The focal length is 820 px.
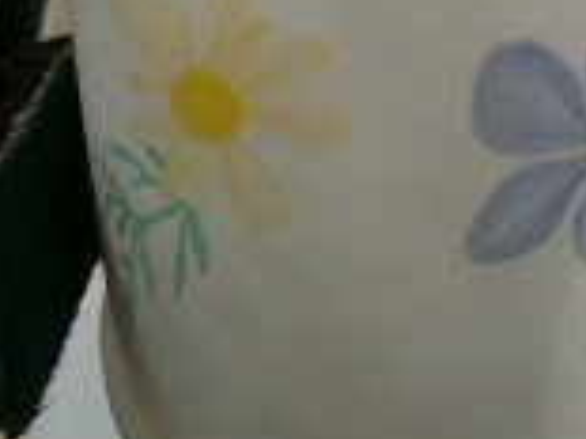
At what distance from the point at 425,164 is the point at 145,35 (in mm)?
26

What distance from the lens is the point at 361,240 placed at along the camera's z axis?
0.070 meters

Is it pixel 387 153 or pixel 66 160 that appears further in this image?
pixel 66 160

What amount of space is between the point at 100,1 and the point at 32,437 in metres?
0.163

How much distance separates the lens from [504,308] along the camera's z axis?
2.88 inches

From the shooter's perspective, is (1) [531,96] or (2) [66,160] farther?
(2) [66,160]

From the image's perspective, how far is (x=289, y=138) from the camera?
67 millimetres

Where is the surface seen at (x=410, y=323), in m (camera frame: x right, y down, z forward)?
(0.010, 0.009, 0.073)

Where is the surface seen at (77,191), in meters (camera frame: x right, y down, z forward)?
(-0.025, -0.003, 0.097)

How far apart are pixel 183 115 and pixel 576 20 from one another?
0.033 metres

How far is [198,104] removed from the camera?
0.227 ft

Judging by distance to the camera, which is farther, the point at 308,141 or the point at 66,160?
the point at 66,160

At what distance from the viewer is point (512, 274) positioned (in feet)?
0.236

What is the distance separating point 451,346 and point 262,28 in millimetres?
32

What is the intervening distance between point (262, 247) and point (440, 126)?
0.019 metres

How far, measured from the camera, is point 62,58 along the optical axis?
100mm

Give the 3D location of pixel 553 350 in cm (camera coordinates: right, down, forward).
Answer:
(2.4, 1.2, 7.7)

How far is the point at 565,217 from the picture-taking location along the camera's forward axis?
71 mm

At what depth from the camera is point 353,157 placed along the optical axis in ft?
0.220

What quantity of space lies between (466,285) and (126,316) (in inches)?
1.47

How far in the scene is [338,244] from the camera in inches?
2.77
